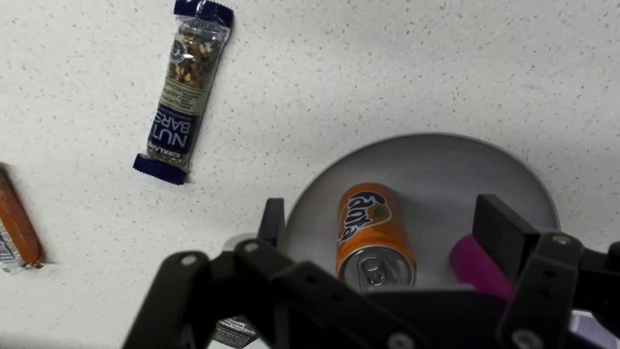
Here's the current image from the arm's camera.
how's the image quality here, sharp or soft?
A bit soft and grainy, but usable
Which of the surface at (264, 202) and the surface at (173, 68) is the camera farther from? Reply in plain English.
My answer is the surface at (264, 202).
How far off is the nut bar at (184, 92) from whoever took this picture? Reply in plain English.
Close to 29.4 cm.
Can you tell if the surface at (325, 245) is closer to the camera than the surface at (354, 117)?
no
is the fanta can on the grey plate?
Yes, it's on the plate
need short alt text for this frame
Gripper over a soda can on a plate, snack bar nearby
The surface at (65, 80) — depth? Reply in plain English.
Looks like 31.1 cm.
